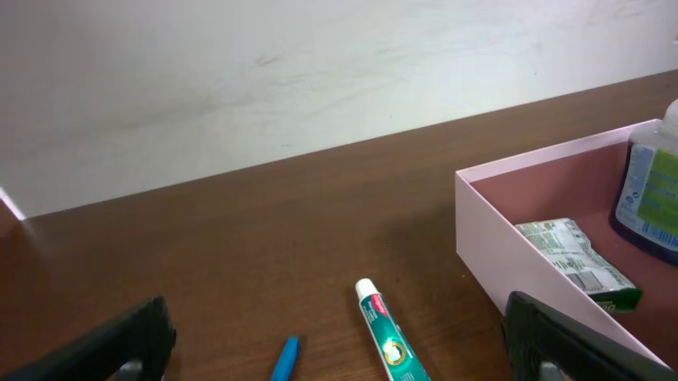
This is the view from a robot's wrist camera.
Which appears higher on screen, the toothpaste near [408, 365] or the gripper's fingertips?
the gripper's fingertips
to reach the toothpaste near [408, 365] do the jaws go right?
yep
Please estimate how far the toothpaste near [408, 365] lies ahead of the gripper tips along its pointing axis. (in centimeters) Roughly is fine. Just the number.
9
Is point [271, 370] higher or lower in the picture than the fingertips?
lower
